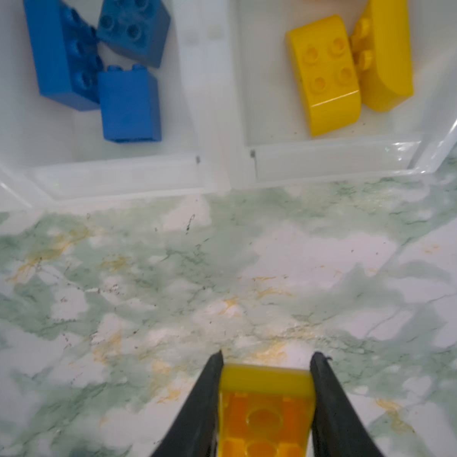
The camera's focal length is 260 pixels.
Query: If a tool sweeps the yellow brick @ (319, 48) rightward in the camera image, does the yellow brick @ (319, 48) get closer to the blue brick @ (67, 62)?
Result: No.
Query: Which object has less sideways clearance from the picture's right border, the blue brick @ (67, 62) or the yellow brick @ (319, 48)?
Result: The yellow brick.
